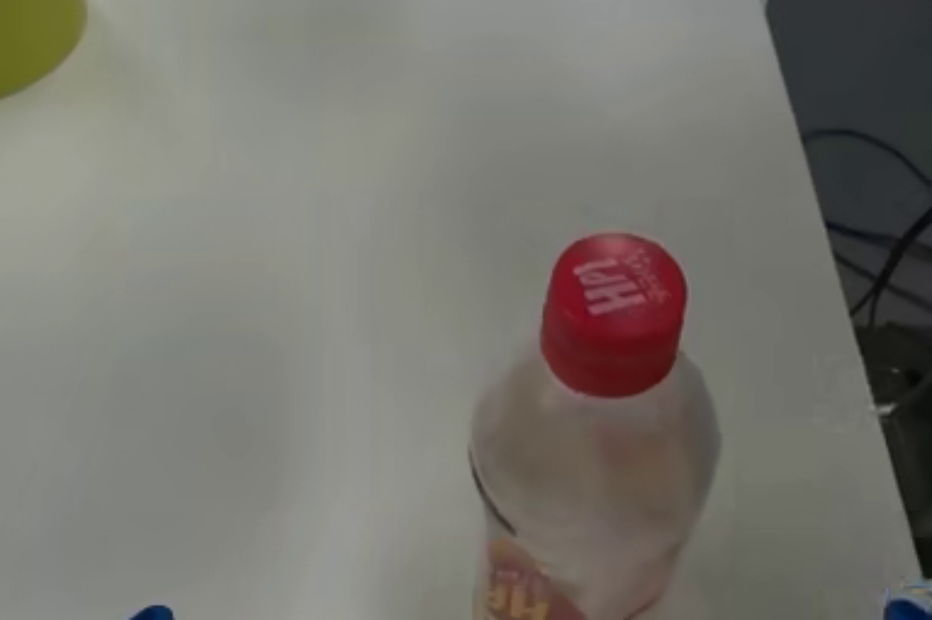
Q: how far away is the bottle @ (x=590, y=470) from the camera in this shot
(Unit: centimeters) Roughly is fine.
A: 23 centimeters.
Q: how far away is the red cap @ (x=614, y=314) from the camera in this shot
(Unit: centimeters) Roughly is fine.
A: 20 centimeters.
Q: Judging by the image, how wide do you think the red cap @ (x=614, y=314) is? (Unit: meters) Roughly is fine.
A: 0.03 meters.
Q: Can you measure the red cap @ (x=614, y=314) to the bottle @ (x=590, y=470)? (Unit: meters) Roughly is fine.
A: 0.05 meters.
